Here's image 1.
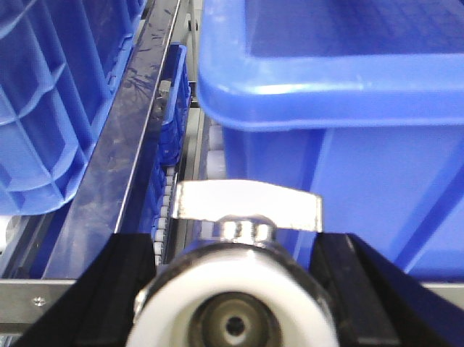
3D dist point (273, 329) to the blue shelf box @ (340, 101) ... 7.6 centimeters
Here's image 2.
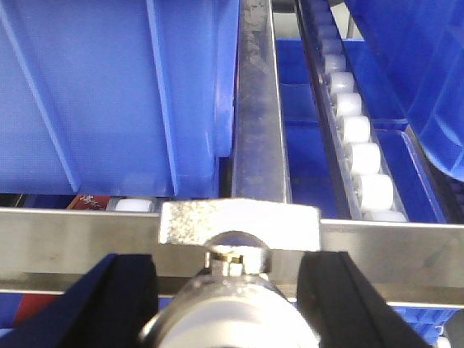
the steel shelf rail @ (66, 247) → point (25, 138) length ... 7.5 centimeters
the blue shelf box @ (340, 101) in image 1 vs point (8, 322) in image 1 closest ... The blue shelf box @ (340, 101) in image 1
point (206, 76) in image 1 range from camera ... 12.5 centimeters
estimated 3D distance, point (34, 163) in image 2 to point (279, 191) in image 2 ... 15.9 centimeters
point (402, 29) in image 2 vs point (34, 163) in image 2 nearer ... Point (34, 163) in image 2
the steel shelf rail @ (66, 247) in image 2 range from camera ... 26.5 centimeters
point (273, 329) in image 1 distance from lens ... 9.2 centimeters
